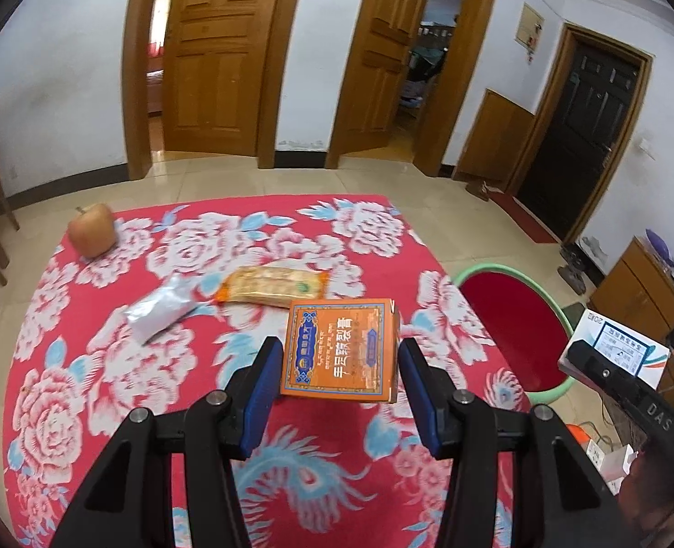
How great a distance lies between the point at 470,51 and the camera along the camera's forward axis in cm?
136.2

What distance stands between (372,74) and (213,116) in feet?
3.925

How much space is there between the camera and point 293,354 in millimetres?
116

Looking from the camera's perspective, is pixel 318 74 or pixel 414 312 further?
pixel 318 74

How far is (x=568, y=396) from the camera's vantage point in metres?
0.819

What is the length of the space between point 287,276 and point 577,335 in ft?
0.849

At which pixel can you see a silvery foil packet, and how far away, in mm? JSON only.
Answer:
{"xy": [160, 309], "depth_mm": 209}

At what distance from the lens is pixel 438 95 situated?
5.888 feet

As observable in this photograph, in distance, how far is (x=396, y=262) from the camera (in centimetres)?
35.0

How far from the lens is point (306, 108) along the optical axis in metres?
1.479

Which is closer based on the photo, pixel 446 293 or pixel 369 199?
pixel 446 293

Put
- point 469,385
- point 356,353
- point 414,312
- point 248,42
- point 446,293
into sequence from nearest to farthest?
point 356,353 → point 469,385 → point 414,312 → point 446,293 → point 248,42

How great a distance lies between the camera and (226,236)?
327 mm

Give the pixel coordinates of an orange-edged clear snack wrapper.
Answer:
(272, 284)

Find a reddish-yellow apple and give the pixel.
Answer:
(92, 230)

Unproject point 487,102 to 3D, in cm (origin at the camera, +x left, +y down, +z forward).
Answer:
(-119.0, -136.2, 168.4)

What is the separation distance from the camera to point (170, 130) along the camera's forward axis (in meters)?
1.608

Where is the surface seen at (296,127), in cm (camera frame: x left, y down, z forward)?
(25.3, -90.2, 155.7)

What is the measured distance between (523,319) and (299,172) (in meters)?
1.607

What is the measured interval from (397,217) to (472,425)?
1.303ft
